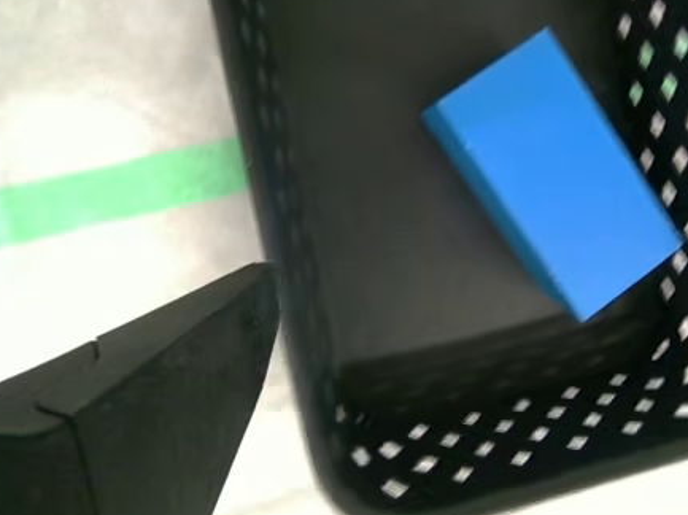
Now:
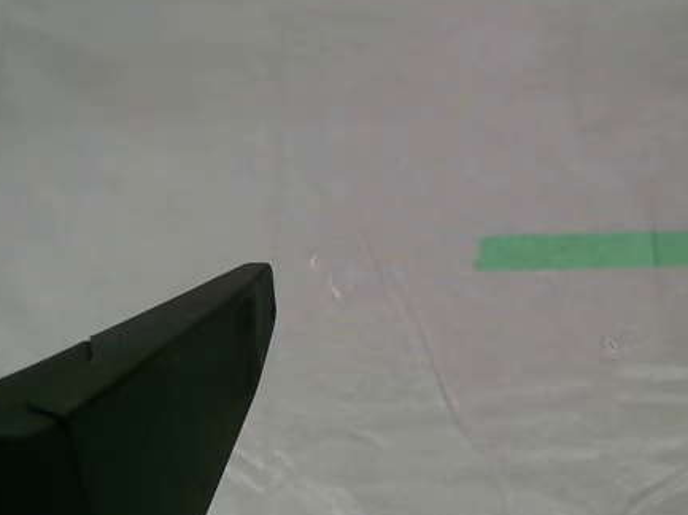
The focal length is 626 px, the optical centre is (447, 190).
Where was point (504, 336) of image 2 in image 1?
out of view
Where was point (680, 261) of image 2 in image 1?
[65, 224]
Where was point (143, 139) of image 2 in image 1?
out of view
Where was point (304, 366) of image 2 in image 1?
out of view
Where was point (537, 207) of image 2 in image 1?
out of view
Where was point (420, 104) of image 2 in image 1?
out of view
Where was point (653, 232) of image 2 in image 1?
[9, 188]
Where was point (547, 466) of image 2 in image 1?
out of view
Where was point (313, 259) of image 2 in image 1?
out of view
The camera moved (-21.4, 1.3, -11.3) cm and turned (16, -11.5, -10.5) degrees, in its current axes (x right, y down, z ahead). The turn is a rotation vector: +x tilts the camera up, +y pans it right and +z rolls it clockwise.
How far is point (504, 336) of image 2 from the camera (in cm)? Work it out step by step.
Match in image 1: out of view, so can't triangulate
Depth by eye ≈ 32.6 cm
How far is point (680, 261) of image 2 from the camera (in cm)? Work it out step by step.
Match in image 1: (65, 224)
Lens distortion: small
Without the rotation = (65, 224) rotated by (-16, 11.5, 10.5) degrees = (194, 337)
Disparity in x = 194 − 680 = -486 px
Pixels from centre = 194 − 447 = -253 px
Depth = (focal length × move right − pixels from centre × move ahead) / disparity = (626 × (-21.4) − (-253) × (-11.3)) / (-486) = (-13396.4 − 2858.9) / (-486) = -16255.3 / (-486) = 33.4 cm
